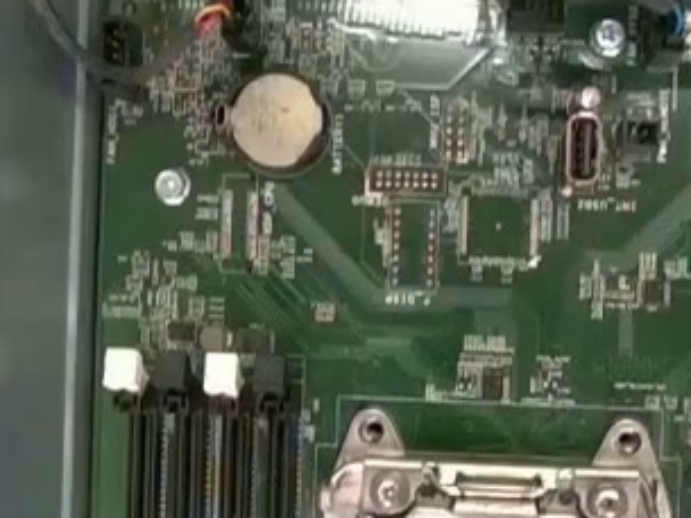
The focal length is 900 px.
From the viewpoint of this photo, the spot at column 365, row 455 is 19.4cm away.
The spot at column 651, row 283 lies at a distance from the spot at column 109, row 347 of about 12.0cm.
The camera sees the spot at column 279, row 288 at a depth of 20.1cm.
The distance from the camera to the spot at column 5, row 469 comes out to 17.5cm.
